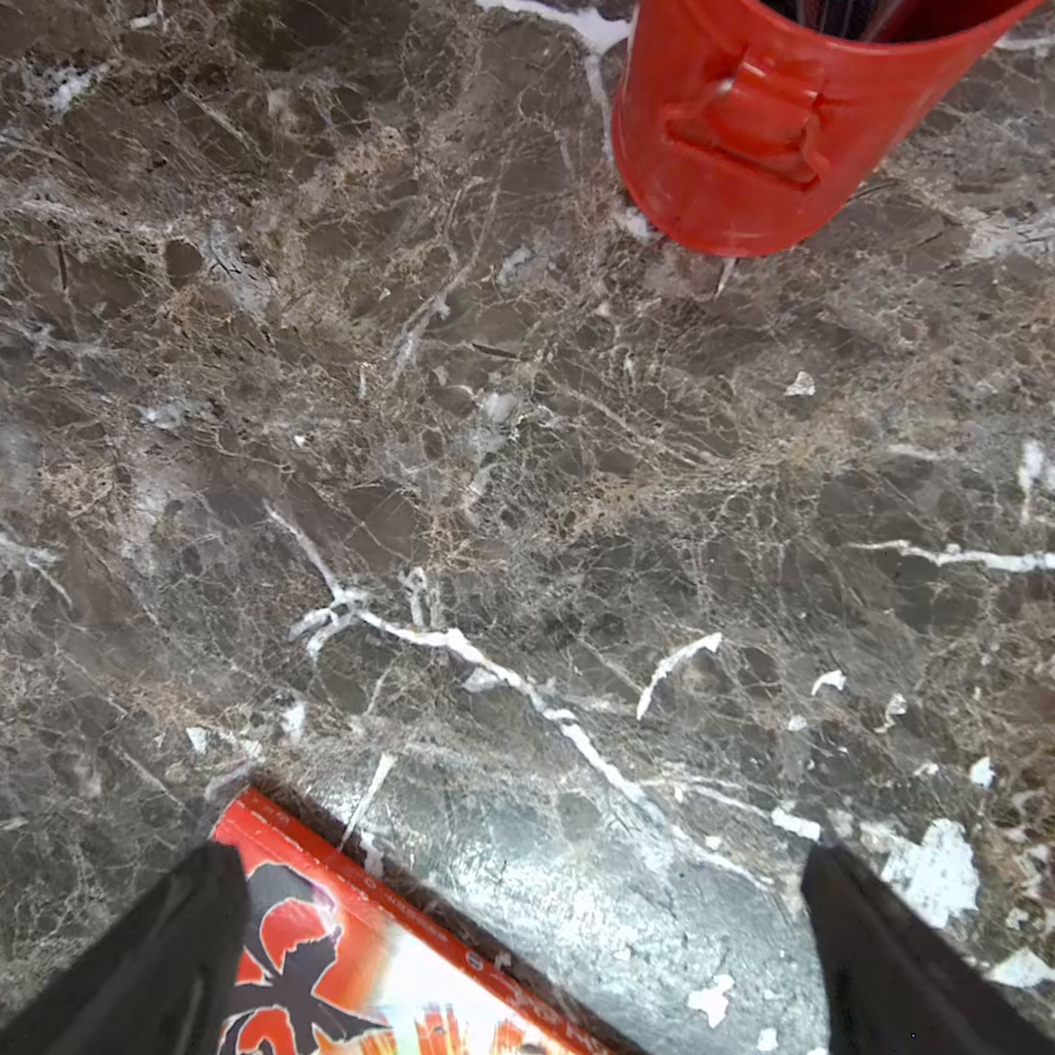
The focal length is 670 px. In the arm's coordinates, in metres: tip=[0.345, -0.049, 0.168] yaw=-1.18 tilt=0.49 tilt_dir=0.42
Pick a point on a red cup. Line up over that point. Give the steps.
Red cup: pixel (760, 116)
Where the gripper would land: (530, 660)
Offset right in the image ≈ 0.053 m
Offset up in the image ≈ 0.134 m
Image right, in the arm's axes = (cos(yaw), sin(yaw)) = (cos(-1.18), sin(-1.18)) = (0.381, -0.925)
Image up, in the arm's axes = (-sin(yaw), cos(yaw)) = (0.925, 0.381)
Move = offset right × image right + offset up × image up = 0.053 × (0.381, -0.925) + 0.134 × (0.925, 0.381) = (0.144, 0.002) m
Goal = tip + move = (0.345, -0.049) + (0.144, 0.002) = (0.489, -0.047) m
Distance to move = √(0.144² + 0.002²) = 0.144 m
Already lined up (within 0.02 m)? 0.144 ≥ 0.02, so no
